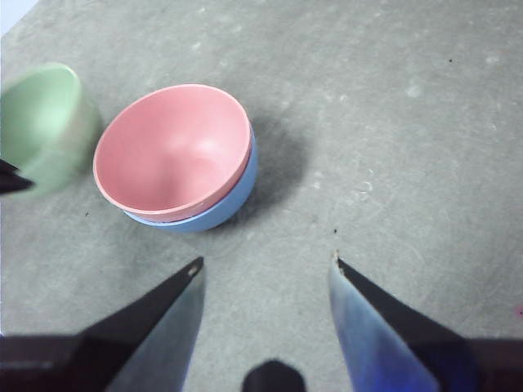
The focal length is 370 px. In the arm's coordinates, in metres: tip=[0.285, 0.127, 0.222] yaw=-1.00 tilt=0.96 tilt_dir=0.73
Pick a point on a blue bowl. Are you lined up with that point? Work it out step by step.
Blue bowl: pixel (230, 204)
Going straight down, the gripper lands at: (320, 360)
Offset right in the image ≈ -0.066 m
Offset up in the image ≈ 0.120 m
Image right, in the arm's axes = (cos(yaw), sin(yaw)) = (cos(-1.00), sin(-1.00)) = (0.540, -0.841)
Image up, in the arm's axes = (-sin(yaw), cos(yaw)) = (0.841, 0.540)
Move = offset right * image right + offset up * image up = -0.066 * (0.540, -0.841) + 0.120 * (0.841, 0.540) = (0.065, 0.120) m
New position = tip + move = (0.285, 0.127) + (0.065, 0.120) = (0.350, 0.247) m
Distance to move = sqrt(0.065^2 + 0.120^2) = 0.136 m
Lined up (within 0.02 m)? 0.136 >= 0.02, so no
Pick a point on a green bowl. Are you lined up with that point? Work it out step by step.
Green bowl: pixel (51, 122)
Going straight down, the gripper lands at: (320, 360)
Offset right in the image ≈ -0.308 m
Offset up in the image ≈ 0.274 m
Image right, in the arm's axes = (cos(yaw), sin(yaw)) = (cos(-1.00), sin(-1.00)) = (0.540, -0.841)
Image up, in the arm's axes = (-sin(yaw), cos(yaw)) = (0.841, 0.540)
Move = offset right * image right + offset up * image up = -0.308 * (0.540, -0.841) + 0.274 * (0.841, 0.540) = (0.064, 0.407) m
New position = tip + move = (0.285, 0.127) + (0.064, 0.407) = (0.349, 0.534) m
Distance to move = sqrt(0.064^2 + 0.407^2) = 0.412 m
Lined up (within 0.02 m)? 0.412 >= 0.02, so no
